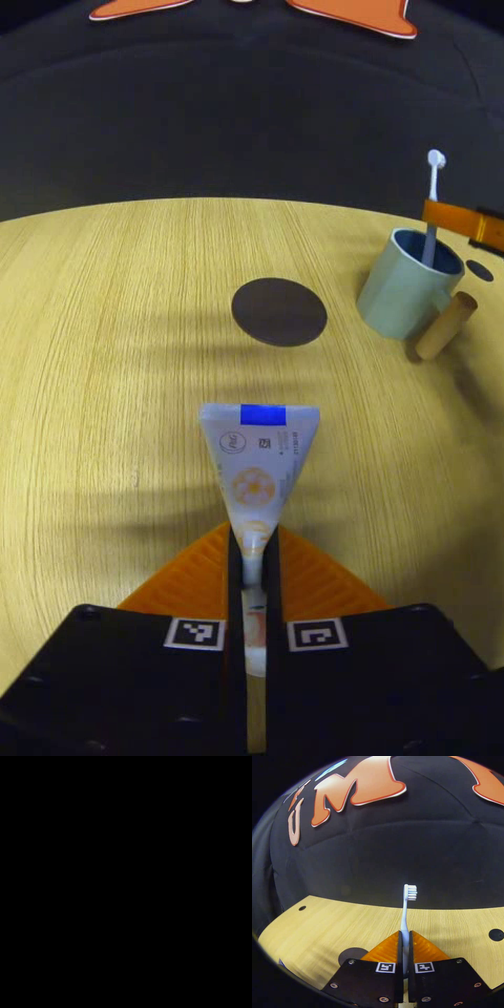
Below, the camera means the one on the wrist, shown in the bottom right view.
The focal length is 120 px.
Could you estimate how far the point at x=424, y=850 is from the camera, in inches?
~9.2 in
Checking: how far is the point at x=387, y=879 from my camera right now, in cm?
~32.2 cm
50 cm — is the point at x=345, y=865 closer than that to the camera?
yes
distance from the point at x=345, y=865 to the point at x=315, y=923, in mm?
~265 mm
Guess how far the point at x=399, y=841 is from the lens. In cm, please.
~24.6 cm
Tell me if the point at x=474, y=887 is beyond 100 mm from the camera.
yes
